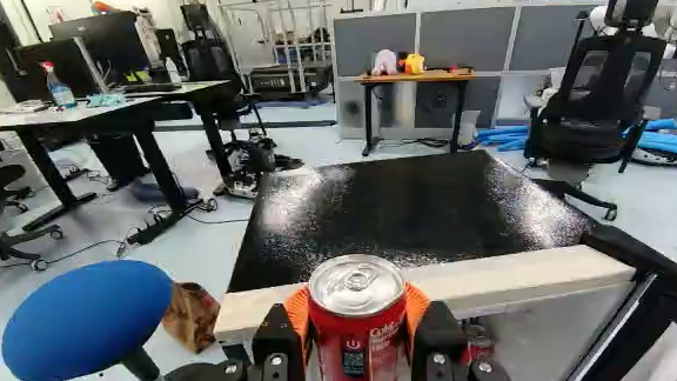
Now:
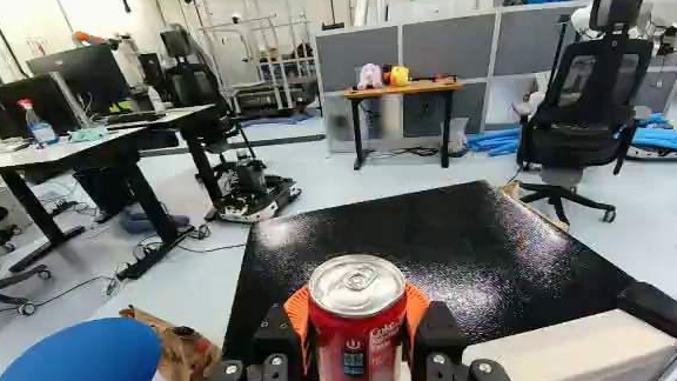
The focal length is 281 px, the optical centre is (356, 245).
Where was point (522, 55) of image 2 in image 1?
[539, 51]
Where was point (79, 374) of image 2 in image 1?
[98, 301]
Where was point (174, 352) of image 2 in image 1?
[180, 308]
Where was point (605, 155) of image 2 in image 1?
[611, 152]
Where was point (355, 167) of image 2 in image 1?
[364, 153]
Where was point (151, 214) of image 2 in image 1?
[162, 184]
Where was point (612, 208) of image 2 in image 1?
[614, 207]
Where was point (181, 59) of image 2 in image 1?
[199, 33]
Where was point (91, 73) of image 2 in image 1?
[111, 41]
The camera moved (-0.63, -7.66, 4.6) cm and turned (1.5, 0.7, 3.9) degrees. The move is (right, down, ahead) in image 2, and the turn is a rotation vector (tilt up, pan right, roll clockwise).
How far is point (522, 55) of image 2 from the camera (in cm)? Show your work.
In image 1: (539, 51)
Lens distortion: small
Corrected for the turn = (539, 51) rotated by (-1.5, -0.7, -3.9) degrees = (518, 52)
Disparity in x = 518 - 522 = -4 px, too small to triangulate
Estimated depth: about 260.8 cm
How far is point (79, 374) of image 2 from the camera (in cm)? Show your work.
In image 1: (98, 301)
Lens distortion: too large to triangulate
Estimated depth: about 51.6 cm
